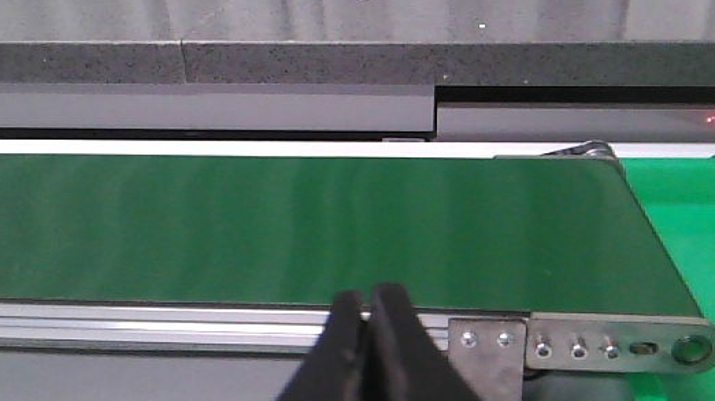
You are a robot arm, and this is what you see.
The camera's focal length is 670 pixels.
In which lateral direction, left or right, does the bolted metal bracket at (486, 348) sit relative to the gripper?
right
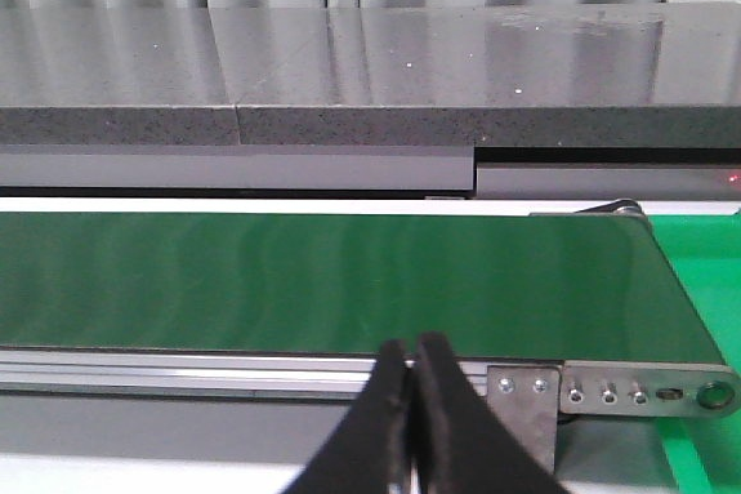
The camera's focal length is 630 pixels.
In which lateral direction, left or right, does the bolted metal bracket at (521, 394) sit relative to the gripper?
right
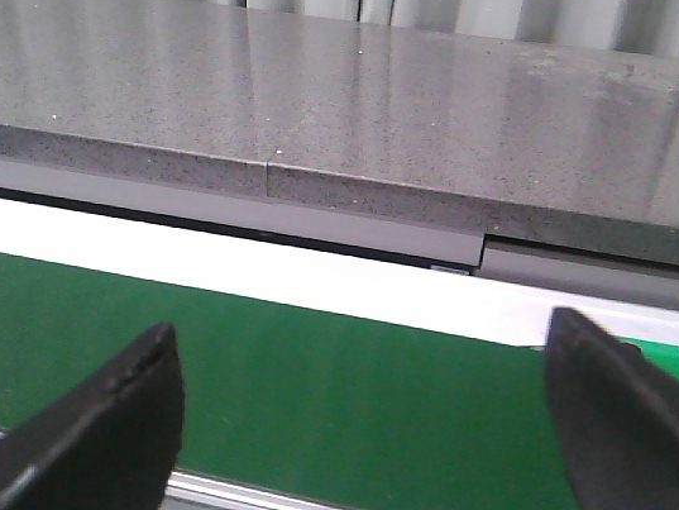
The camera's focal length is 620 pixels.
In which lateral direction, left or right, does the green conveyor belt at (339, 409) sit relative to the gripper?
left
